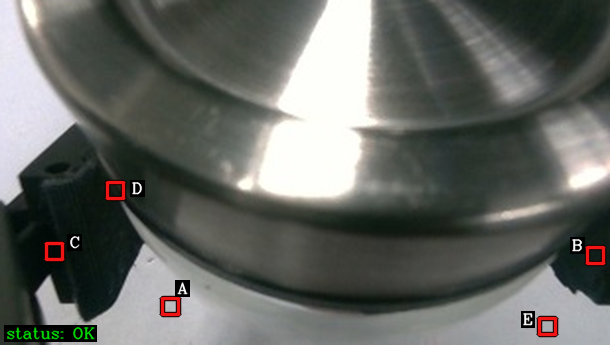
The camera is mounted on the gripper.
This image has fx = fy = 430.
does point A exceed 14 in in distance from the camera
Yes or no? no
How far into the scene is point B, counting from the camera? Its depth is about 3.1 in.
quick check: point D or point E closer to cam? It looks like point D is nearer.
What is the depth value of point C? It's 3.0 in away.
